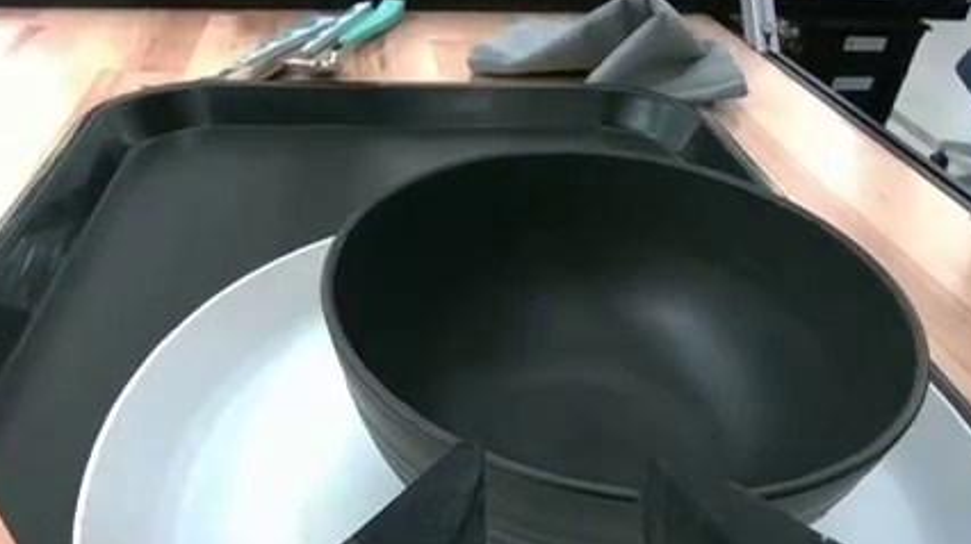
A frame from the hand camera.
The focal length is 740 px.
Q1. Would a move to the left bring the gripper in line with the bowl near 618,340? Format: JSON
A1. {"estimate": false}

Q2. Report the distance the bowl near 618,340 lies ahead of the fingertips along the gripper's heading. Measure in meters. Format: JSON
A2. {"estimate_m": 0.141}

